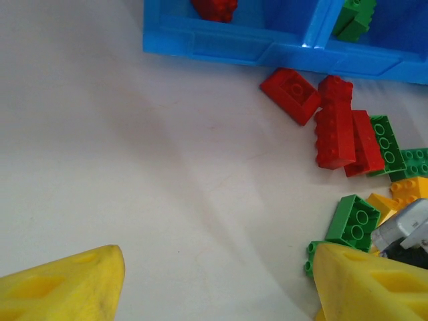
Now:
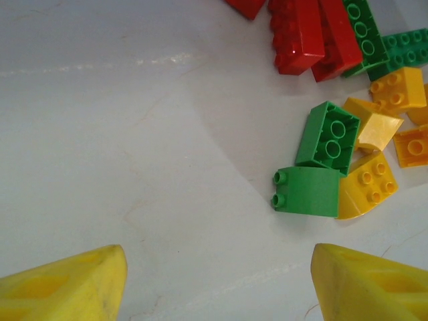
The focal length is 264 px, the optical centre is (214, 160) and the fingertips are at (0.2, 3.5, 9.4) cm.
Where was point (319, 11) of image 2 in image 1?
[353, 127]
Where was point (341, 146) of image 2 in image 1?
[364, 231]
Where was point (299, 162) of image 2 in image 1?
[329, 238]
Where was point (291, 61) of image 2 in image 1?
[329, 161]
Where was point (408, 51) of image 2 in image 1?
[422, 163]
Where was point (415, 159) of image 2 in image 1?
out of view
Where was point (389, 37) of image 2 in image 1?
[407, 151]
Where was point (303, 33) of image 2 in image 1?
[340, 141]
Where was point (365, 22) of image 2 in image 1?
[388, 138]
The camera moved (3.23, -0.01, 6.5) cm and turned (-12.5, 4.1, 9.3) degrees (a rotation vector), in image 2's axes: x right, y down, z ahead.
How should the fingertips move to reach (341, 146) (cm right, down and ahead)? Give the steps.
Match in image 1: (364, 231)
Lens distortion: small
Without the rotation = (364, 231) rotated by (12.5, -4.1, -9.3) degrees = (341, 149)
Shift in y = 149 − 146 = 3 px, too small to triangulate
Depth ≈ 19.6 cm
Right of the camera = (x − centre x) × depth / focal length = (341 − 214) × 19.6 / 264 = 9.4 cm
Down from the camera = (y − centre y) × depth / focal length = (146 − 160) × 19.6 / 264 = -1.0 cm
Offset = (right, down, depth) − fingertips = (9.4, -1.0, 19.6) − (0.2, 3.5, 9.4) = (9.2, -4.5, 10.2) cm
If I closed now, would that point be between the fingertips? no
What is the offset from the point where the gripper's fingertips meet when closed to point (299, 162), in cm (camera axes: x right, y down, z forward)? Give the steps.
Match in image 1: (329, 238)
Lens distortion: small, but the point shifts too little to triangulate reliably
Depth ≈ 19.1 cm
Right of the camera = (x − centre x) × depth / focal length = (299 − 214) × 19.1 / 264 = 6.1 cm
Down from the camera = (y − centre y) × depth / focal length = (162 − 160) × 19.1 / 264 = 0.1 cm
Offset = (right, down, depth) − fingertips = (6.1, 0.1, 19.1) − (0.2, 3.5, 9.4) = (5.9, -3.4, 9.7) cm
If I closed now, would that point be between the fingertips? no
